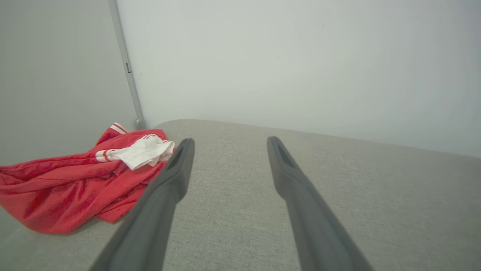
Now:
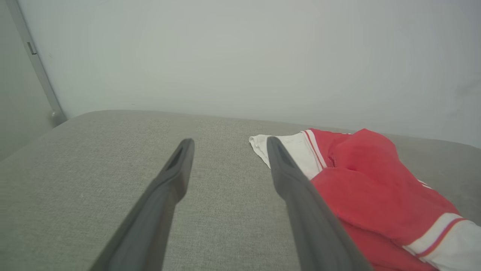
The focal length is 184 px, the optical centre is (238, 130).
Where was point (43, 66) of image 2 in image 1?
[134, 82]
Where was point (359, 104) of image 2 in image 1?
[430, 123]
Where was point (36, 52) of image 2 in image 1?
[130, 71]
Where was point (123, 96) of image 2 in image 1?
[194, 108]
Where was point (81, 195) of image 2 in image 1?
hidden
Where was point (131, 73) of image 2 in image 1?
[203, 89]
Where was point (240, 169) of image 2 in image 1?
[313, 175]
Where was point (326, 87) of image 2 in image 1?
[392, 103]
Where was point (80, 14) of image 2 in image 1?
[169, 41]
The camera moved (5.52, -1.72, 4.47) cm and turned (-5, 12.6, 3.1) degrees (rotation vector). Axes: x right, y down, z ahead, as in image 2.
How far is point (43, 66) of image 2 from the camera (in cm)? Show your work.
In image 1: (134, 82)
Lens distortion: too large to triangulate
Depth: about 56.5 cm
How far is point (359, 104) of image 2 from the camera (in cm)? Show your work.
In image 1: (430, 123)
Lens distortion: too large to triangulate
Depth: about 60.1 cm
